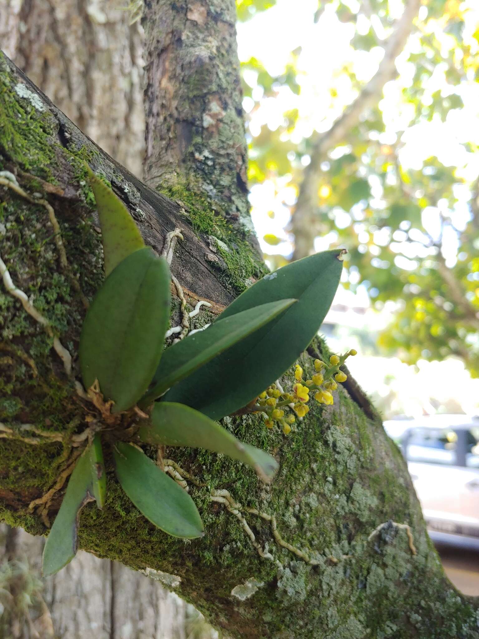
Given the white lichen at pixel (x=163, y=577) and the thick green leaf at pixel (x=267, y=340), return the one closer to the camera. It's the thick green leaf.
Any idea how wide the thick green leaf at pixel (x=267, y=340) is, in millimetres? About 30 millimetres across.
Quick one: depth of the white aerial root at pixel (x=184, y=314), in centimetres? Around 22.9 centimetres.
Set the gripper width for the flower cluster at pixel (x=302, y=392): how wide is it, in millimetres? roughly 18 millimetres
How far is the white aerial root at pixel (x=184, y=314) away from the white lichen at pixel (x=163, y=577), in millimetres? 115 millimetres or so.
